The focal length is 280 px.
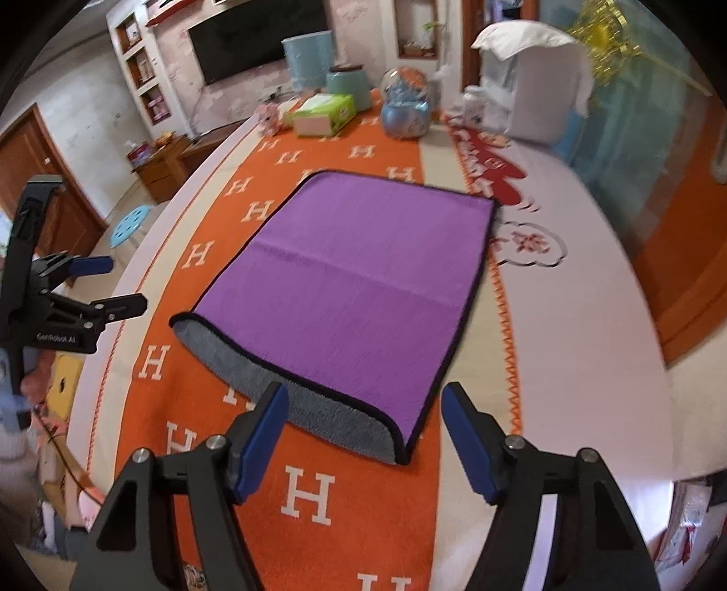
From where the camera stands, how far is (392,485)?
19.3cm

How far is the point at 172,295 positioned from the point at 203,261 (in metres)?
0.068

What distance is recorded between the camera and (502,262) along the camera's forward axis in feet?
0.970

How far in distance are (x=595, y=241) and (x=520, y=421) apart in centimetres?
31.3

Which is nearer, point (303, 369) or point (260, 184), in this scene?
point (303, 369)

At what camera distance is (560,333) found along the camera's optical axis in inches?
9.53

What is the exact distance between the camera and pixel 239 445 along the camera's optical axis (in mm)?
74

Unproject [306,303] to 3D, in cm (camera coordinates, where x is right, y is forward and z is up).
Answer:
(-6.0, 28.6, 0.9)

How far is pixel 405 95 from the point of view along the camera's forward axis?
406 mm

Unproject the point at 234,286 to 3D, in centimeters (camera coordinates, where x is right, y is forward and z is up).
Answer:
(-15.8, 31.0, 3.1)

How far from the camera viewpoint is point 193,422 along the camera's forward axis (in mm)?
232

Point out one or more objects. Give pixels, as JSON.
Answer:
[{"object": "white appliance", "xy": [536, 82]}]

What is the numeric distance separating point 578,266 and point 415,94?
0.416m

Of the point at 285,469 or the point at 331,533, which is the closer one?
the point at 331,533

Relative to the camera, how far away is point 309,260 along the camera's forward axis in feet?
1.037

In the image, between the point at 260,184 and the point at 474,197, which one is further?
the point at 260,184

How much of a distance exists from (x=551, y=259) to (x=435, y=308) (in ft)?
0.593

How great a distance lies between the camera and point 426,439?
21.0 cm
